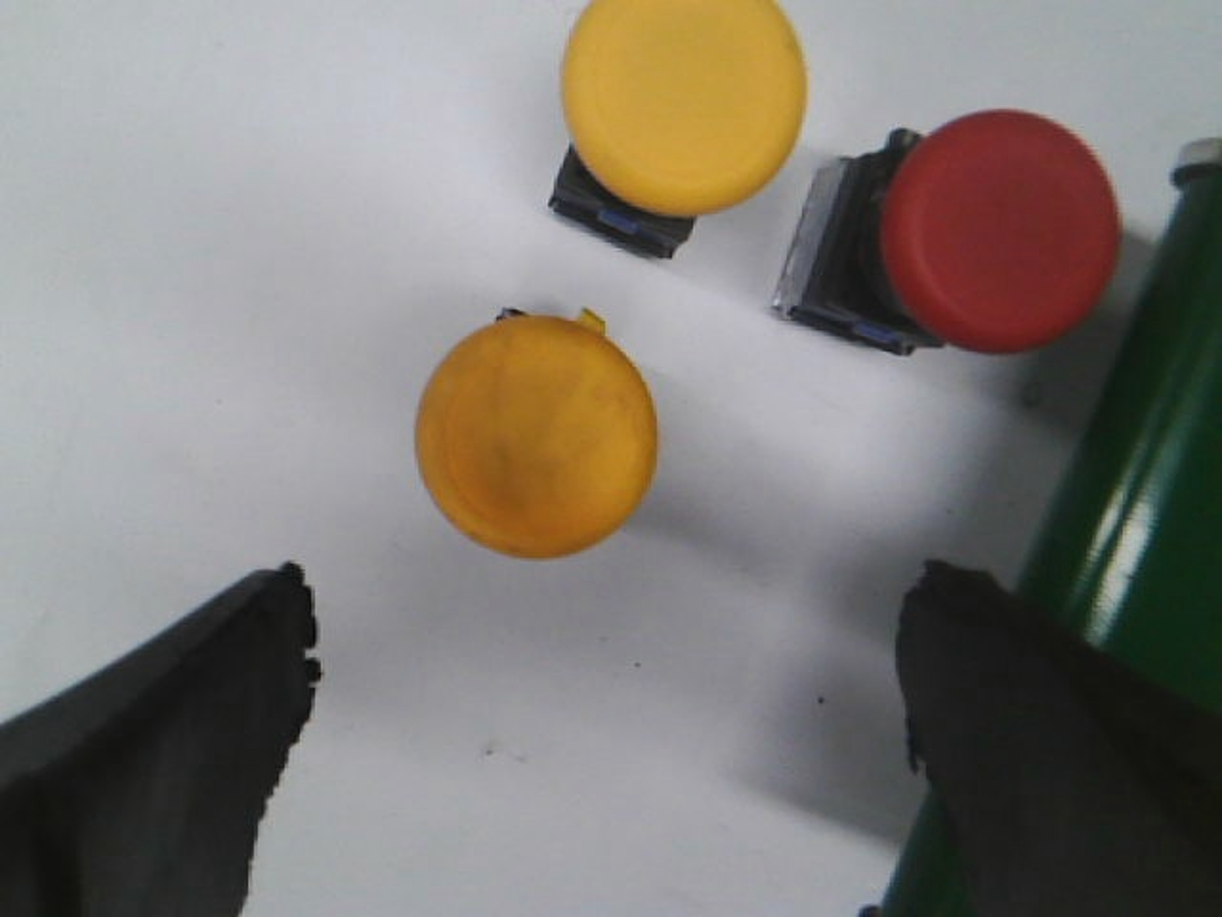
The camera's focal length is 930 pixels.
width of the red button at (999, 209) in scene: 37 millimeters.
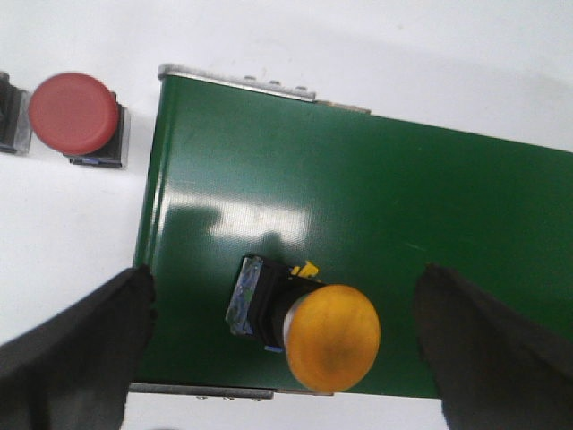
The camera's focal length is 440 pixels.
width of the yellow button at (333, 333) in scene: 33 millimeters.
